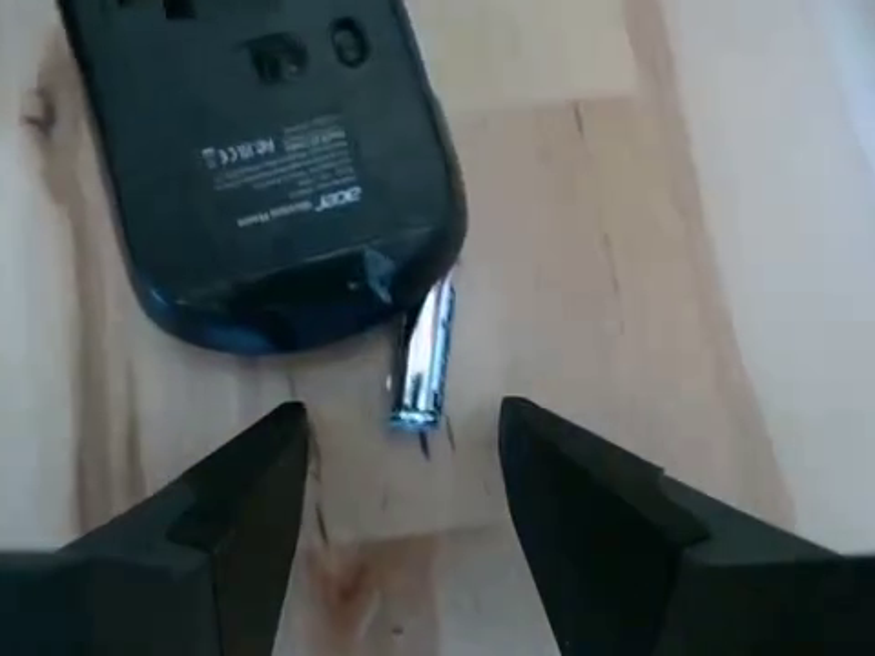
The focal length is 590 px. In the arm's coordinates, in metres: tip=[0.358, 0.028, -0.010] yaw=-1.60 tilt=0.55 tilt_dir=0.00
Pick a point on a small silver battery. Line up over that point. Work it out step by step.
Small silver battery: at (423, 343)
Spot straight below the gripper: (410, 427)
Gap right in the picture ≈ 0.003 m
Gap up in the picture ≈ 0.016 m
Picture right, in the arm's axes = (cos(yaw), sin(yaw)) = (cos(-1.60), sin(-1.60)) = (-0.029, -1.000)
Picture up, in the arm's axes = (-sin(yaw), cos(yaw)) = (1.000, -0.029)
Move = gap right · picture right + gap up · picture up = 0.003 · (-0.029, -1.000) + 0.016 · (1.000, -0.029) = (0.016, -0.003) m
New position = tip + move = (0.358, 0.028) + (0.016, -0.003) = (0.374, 0.025) m
Distance to move = √(0.016² + (-0.003)²) = 0.016 m
Lined up to begin with (within 0.02 m)? 0.016 < 0.02, so yes
